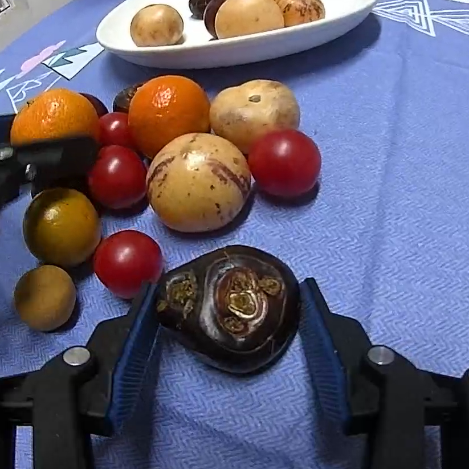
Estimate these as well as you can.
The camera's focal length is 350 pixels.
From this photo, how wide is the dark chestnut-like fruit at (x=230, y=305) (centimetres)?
4.3 centimetres
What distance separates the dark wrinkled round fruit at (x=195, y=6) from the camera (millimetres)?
289 millimetres
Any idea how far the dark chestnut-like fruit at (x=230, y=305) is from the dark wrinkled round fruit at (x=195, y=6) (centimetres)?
28.4 centimetres
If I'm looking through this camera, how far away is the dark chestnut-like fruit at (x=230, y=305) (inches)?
4.1 inches
